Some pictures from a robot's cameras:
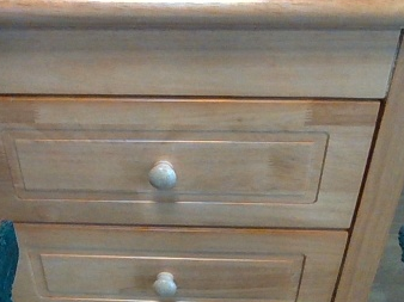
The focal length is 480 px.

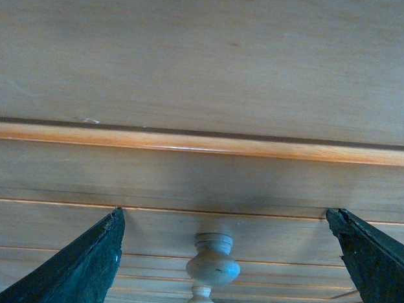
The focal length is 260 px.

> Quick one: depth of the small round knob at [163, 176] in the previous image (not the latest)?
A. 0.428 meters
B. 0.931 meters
A.
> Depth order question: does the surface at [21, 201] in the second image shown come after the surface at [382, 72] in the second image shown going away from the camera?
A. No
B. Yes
B.
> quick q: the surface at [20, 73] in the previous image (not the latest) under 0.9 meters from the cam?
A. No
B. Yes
B.
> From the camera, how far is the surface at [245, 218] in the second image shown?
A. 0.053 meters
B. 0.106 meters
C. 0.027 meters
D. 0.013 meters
B.
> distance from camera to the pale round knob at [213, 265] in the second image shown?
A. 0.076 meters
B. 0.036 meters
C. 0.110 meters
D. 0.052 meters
C.
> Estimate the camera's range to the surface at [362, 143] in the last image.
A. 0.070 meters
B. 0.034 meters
A.
